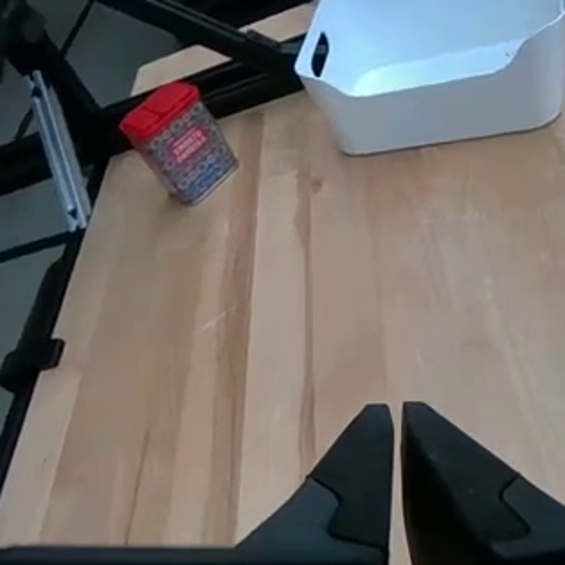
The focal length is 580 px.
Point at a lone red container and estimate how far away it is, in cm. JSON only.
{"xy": [179, 143], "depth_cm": 48.8}
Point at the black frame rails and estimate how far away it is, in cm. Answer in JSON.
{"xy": [85, 117], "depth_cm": 60.3}
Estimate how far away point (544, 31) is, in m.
0.38
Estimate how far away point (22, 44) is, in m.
0.54
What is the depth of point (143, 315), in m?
0.46
